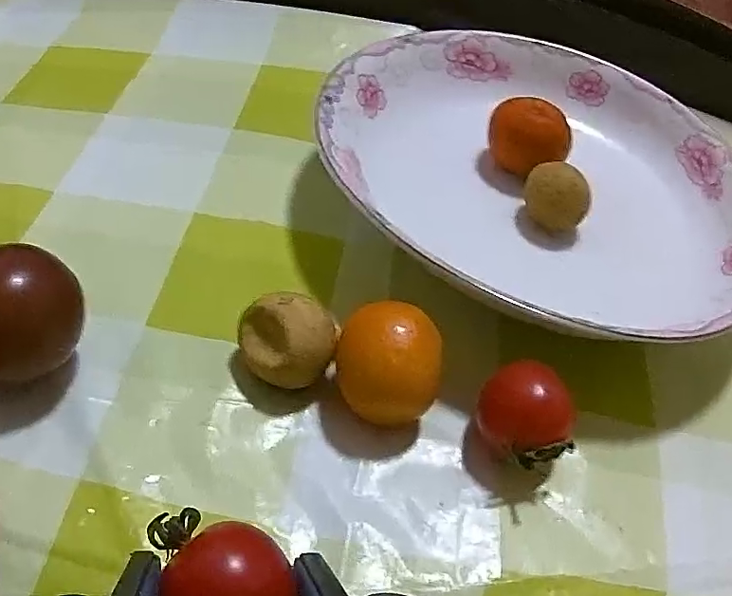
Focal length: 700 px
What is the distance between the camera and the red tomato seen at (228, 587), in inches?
4.9in.
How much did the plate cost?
I can't tell the plate's price from a photo.
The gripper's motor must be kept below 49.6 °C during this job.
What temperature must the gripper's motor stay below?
49.6 °C
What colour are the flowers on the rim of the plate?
Pink
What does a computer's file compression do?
It makes files take up less storage space by encoding their data more efficiently.
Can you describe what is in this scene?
Several small round items, some looking like tomatoes and small citrus fruits, sit on a shiny checked tablecloth. Two of them are on a plate with a floral rim, and a gripper at the bottom edge is around another one.
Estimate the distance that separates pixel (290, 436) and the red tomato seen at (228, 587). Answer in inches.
2.7in.
